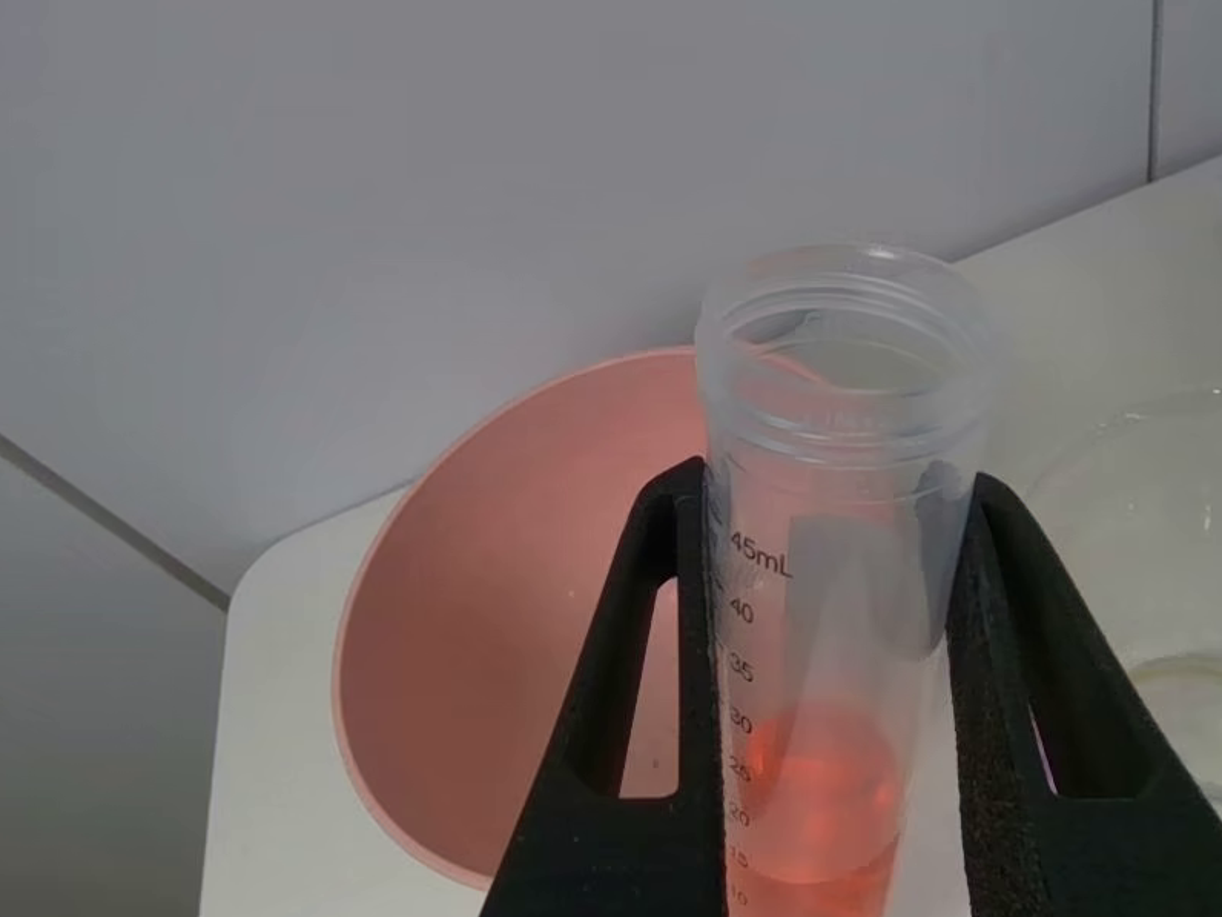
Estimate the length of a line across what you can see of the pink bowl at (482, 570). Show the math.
True span ≈ 13.5 cm
Edges: (378, 819), (604, 362)
Span in pixels = √((604 - 378)² + (819 - 362)²) = 510 px
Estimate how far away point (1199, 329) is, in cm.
32.2
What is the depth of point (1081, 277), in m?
0.35
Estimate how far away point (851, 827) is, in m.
0.13
